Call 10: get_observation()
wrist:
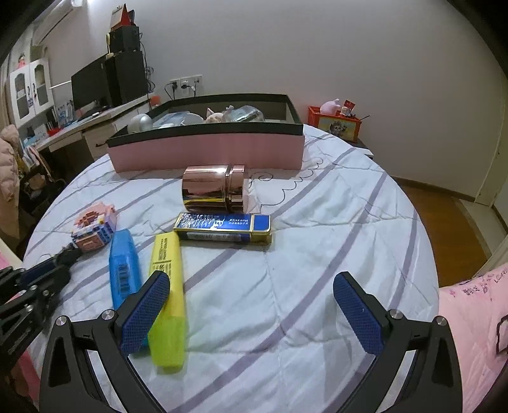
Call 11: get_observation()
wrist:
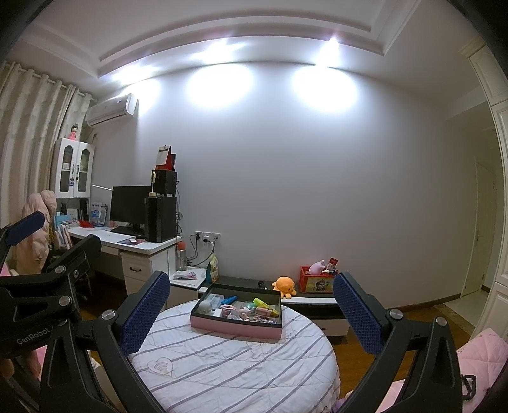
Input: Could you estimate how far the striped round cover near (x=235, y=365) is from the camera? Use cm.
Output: 38.3
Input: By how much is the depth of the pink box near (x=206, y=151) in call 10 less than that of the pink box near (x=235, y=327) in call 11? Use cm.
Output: 28.6
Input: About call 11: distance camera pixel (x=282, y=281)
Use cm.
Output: 140.2
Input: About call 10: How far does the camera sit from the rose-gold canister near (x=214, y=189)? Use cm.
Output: 15.6
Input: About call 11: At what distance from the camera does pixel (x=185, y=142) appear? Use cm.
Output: 168.9
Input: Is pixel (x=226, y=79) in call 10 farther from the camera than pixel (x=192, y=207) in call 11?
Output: no
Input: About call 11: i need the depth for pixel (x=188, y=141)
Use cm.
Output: 168.5
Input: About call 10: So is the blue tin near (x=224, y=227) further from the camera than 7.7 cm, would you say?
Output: yes
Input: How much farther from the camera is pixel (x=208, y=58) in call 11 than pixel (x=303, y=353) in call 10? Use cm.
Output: 140.2
